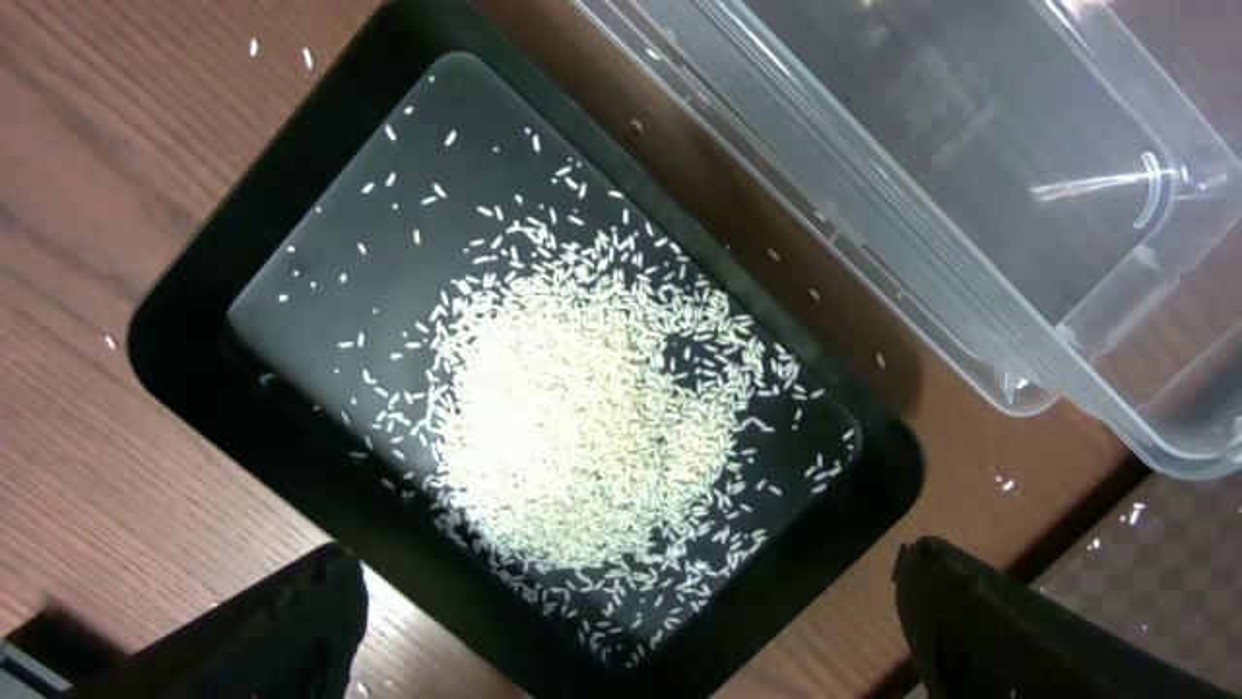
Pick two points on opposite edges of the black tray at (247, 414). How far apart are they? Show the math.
Actual size: about 27.8 cm
Edges: (260, 159), (808, 602)
Apparent size = sqrt((808 - 260)^2 + (602 - 159)^2) = 705 px
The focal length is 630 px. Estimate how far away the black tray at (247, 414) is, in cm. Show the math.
Distance from the camera = focal length * actual size / apparent size = 630 * 27.8 / 705 = 24.8 cm
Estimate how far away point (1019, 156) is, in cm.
26.1
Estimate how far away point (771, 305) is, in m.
0.27
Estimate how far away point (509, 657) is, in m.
0.28
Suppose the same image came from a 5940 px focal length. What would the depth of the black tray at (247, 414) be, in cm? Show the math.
Distance from the camera = focal length * actual size / apparent size = 5940 * 27.8 / 705 = 234.2 cm
